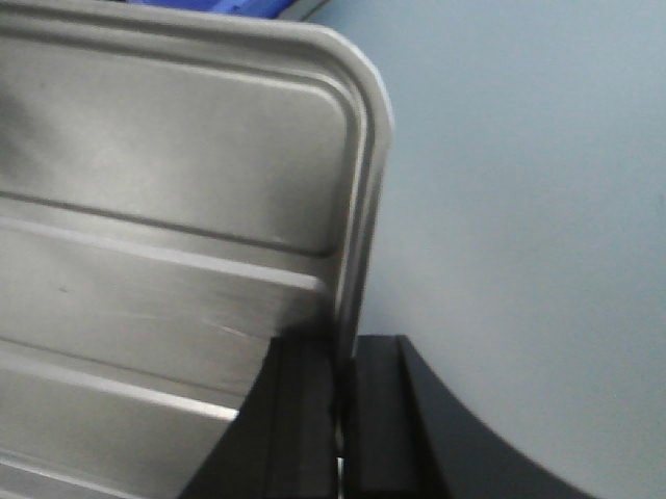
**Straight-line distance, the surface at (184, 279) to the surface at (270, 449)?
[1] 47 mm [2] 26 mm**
[1] 47 mm

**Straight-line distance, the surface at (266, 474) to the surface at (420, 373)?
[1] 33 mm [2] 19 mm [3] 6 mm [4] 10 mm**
[1] 33 mm

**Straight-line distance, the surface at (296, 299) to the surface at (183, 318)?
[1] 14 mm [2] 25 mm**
[2] 25 mm

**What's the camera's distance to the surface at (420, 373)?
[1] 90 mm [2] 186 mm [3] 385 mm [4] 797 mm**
[1] 90 mm

